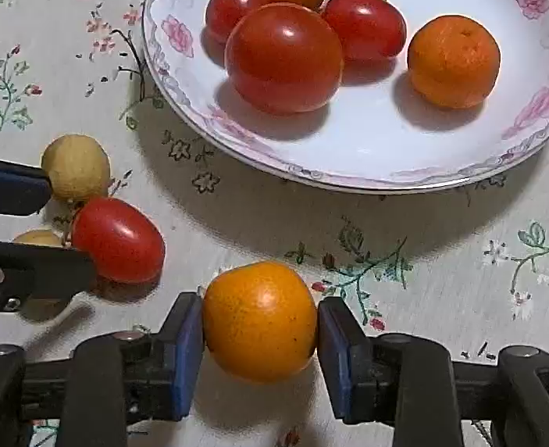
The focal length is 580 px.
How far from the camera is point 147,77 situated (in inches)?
9.61

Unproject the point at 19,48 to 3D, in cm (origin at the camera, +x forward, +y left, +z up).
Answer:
(25.6, 12.5, 8.4)

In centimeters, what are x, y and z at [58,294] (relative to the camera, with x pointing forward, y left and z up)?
(16.2, 6.3, -2.1)

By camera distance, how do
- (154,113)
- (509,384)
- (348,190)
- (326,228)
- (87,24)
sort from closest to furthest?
(509,384) → (348,190) → (326,228) → (154,113) → (87,24)

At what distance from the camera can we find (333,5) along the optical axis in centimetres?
21.4

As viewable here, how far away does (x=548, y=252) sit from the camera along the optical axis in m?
0.196

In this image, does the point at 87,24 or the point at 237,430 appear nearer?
the point at 237,430

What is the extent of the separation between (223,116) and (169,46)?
0.125 feet

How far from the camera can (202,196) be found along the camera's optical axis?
216 mm

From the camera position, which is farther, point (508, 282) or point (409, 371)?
point (508, 282)

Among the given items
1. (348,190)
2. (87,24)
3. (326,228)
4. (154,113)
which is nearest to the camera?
(348,190)

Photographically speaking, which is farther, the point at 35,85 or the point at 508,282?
the point at 35,85

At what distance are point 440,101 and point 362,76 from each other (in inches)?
1.41

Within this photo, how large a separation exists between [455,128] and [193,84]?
0.101 metres

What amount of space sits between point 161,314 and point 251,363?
0.229ft

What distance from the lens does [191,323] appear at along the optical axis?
12.1 centimetres

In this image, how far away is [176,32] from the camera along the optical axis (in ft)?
0.731

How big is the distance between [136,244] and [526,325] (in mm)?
134

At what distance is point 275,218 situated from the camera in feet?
0.688

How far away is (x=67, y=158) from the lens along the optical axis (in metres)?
0.197

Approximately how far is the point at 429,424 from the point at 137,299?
143mm

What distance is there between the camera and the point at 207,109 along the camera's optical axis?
203mm

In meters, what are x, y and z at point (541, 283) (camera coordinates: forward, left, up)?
(0.190, -0.094, -0.022)
